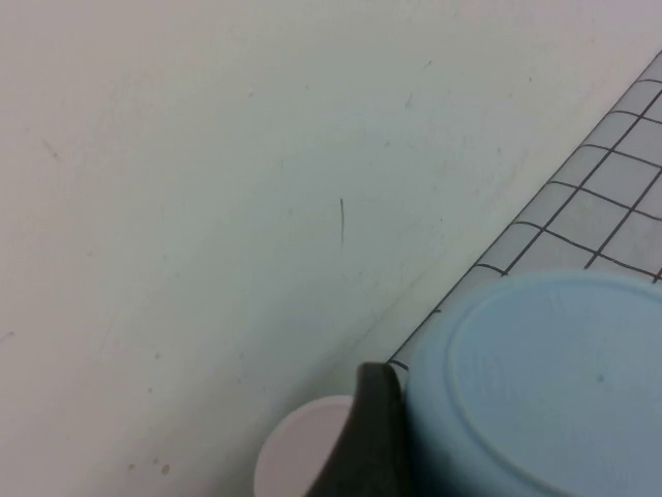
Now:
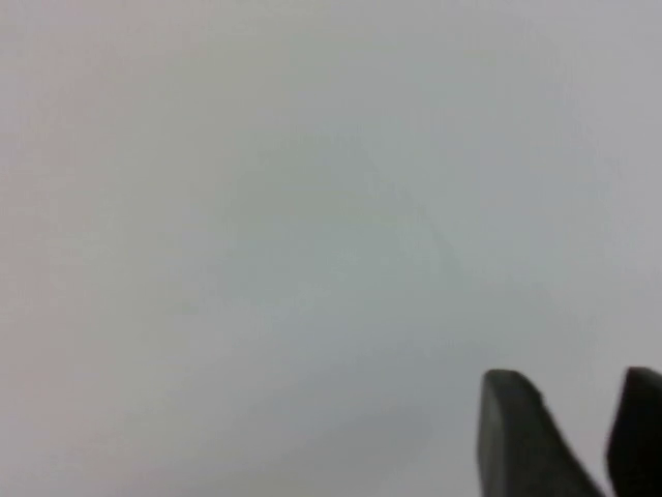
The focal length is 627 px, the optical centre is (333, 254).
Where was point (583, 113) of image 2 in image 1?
out of view
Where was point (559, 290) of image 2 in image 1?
[107, 83]
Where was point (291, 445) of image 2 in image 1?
out of view
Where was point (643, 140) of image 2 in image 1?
out of view
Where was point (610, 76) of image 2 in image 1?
out of view
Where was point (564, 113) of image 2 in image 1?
out of view
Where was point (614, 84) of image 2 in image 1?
out of view
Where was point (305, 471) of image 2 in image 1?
out of view
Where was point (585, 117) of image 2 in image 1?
out of view
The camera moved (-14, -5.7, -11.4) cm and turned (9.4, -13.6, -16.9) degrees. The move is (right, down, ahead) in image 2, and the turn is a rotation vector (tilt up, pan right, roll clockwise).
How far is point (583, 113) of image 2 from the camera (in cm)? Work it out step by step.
In image 1: out of view, so can't triangulate
Depth ≈ 31.8 cm
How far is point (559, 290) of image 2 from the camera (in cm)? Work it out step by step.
In image 1: (107, 83)
Lens distortion: small
Without the rotation = (107, 83) rotated by (-9.4, 13.6, 16.9) degrees = (307, 162)
Shift in x = 307 - 559 = -252 px
Pixels from centre = 307 - 333 = -26 px
Depth = (focal length × move right - pixels from centre × move ahead) / shift = (627 × (-14) - (-26) × (-11.4)) / (-252) = (-8778 - 296.4) / (-252) = -9074.4 / (-252) = 36.0 cm
